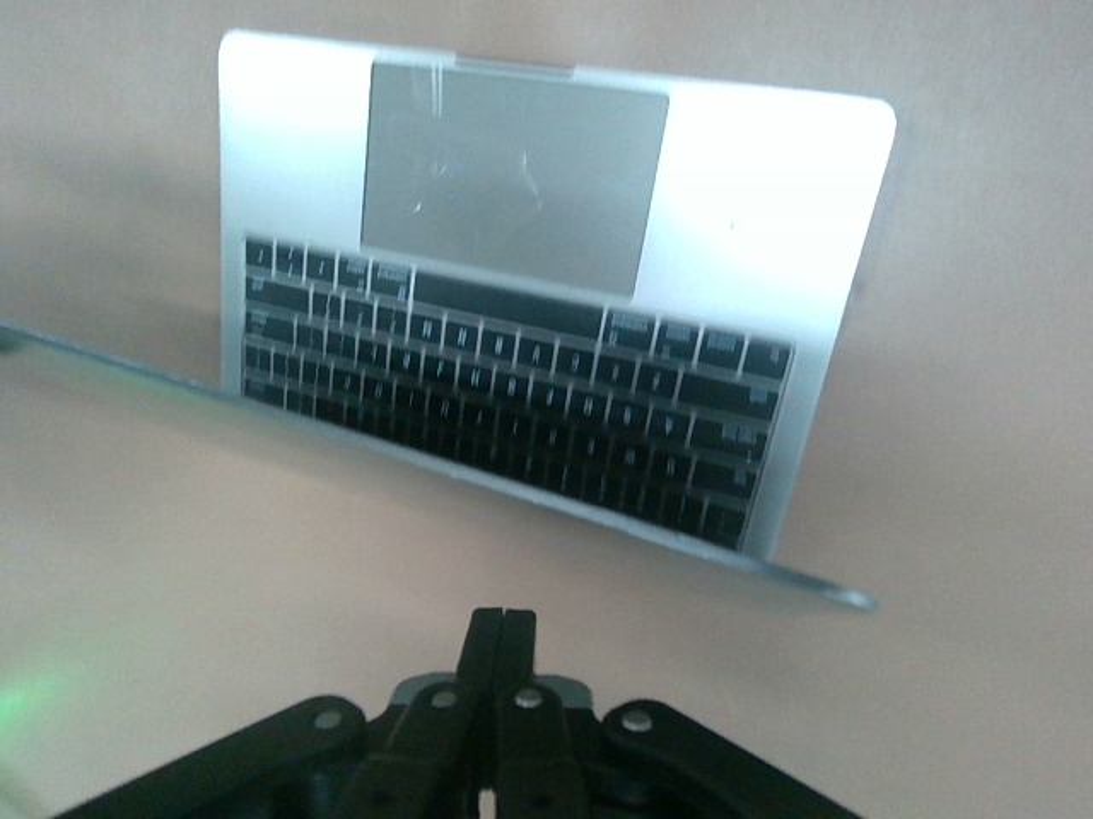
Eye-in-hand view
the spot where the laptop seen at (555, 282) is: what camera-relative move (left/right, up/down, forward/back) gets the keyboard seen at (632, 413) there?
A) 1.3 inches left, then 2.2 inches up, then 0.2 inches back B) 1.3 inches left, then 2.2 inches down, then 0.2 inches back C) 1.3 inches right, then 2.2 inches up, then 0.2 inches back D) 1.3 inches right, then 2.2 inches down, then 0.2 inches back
A) 1.3 inches left, then 2.2 inches up, then 0.2 inches back
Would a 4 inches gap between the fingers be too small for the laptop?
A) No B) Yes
B) Yes
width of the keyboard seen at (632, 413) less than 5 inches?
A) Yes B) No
A) Yes
